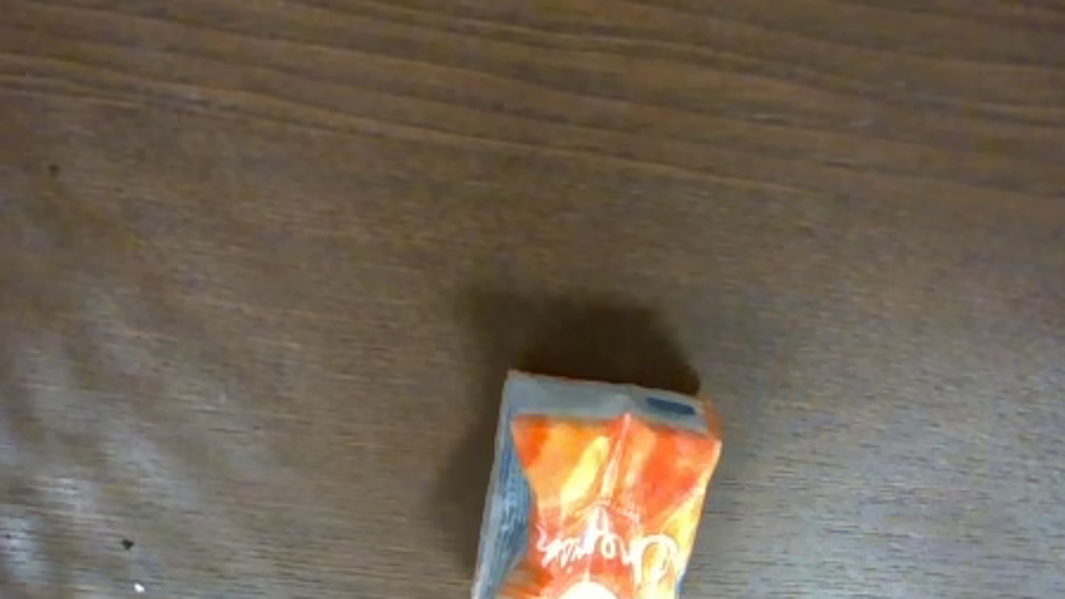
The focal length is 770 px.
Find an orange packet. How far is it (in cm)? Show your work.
Position in the image: (592, 555)
Edge pixels: (486, 508), (695, 540)
Size in the image = √((695 - 486)² + (540 - 508)²) = 211 px
True size ≈ 5.3 cm
Distance from the camera = focal length × true size / size in the image = 770 × 5.3 / 211 = 19.3 cm
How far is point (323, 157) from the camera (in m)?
0.176
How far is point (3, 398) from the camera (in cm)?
20.5
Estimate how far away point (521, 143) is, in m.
0.173
